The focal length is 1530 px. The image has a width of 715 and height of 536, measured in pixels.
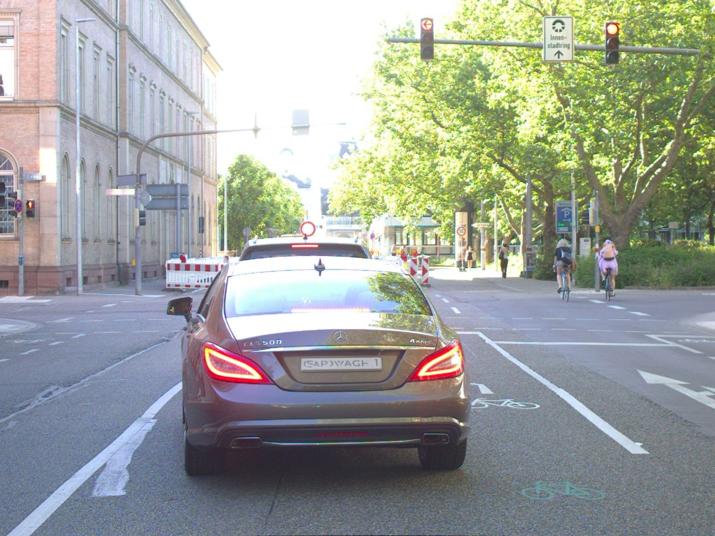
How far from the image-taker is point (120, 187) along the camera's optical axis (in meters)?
57.5

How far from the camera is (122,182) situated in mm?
57913

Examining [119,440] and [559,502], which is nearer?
[559,502]

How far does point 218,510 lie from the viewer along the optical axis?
8.83 m

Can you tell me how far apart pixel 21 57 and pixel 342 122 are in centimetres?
1064

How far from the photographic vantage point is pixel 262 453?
9.26 m

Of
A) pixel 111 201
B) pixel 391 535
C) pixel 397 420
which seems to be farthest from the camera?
pixel 111 201

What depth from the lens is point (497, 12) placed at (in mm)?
52268

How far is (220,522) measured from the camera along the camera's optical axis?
28.0ft

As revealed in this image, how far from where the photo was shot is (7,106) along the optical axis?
47.8m

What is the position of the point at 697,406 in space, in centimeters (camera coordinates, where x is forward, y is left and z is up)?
(1489, -331, -134)

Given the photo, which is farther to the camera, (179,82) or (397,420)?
(179,82)

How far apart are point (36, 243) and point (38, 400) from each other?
3279cm

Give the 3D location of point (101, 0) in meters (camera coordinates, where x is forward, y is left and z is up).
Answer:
(53.10, 8.88, 9.21)

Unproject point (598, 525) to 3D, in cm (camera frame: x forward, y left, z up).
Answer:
(853, -134, -142)

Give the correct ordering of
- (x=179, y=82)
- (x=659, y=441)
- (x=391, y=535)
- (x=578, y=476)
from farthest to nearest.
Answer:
1. (x=179, y=82)
2. (x=659, y=441)
3. (x=578, y=476)
4. (x=391, y=535)

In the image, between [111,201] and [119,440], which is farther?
[111,201]

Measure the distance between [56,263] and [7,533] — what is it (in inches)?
1588

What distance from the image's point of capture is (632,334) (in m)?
27.2

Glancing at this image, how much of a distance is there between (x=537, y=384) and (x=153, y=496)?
8166mm

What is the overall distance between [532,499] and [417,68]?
66.7m

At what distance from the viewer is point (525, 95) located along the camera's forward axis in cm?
6015

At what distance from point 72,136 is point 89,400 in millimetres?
33267
